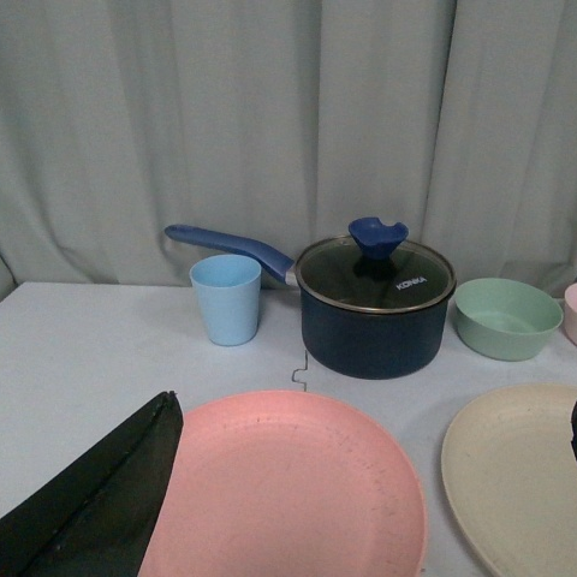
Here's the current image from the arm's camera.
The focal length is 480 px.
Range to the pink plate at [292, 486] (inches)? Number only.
15.2
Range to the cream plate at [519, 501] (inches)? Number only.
14.7
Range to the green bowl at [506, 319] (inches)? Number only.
23.7
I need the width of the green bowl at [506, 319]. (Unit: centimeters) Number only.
11.7
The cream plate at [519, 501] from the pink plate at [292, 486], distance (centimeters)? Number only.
17.9
